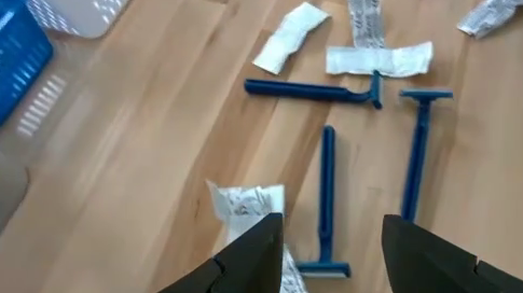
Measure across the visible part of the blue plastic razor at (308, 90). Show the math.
True span ≈ 10.9 cm
Opposite edges: (246, 90), (380, 90)
Span in pixels = 380 - 246 = 134 px
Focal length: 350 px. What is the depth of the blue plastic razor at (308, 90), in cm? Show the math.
Depth = focal length * true span / span in pixels = 350 * 10.9 / 134 = 28.5 cm
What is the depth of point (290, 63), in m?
0.306
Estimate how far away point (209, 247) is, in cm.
25.0
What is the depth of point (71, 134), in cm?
29.3
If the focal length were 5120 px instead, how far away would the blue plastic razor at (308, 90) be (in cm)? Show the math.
Depth = focal length * true span / span in pixels = 5120 * 10.9 / 134 = 416.5 cm
